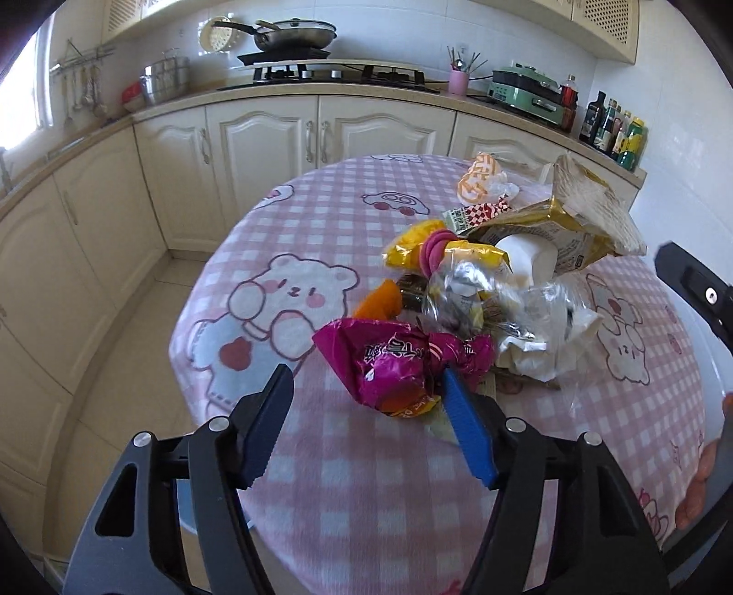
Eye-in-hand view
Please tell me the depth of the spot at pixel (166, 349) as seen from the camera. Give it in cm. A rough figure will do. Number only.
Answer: 89
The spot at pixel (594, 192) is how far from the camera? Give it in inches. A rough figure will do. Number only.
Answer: 5
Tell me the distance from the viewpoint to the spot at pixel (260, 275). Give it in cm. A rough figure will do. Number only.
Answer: 19
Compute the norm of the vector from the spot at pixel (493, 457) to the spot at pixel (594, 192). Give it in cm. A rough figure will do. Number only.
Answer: 16
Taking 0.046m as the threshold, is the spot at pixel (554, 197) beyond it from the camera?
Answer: Yep
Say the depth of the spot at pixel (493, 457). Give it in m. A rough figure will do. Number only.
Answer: 0.06
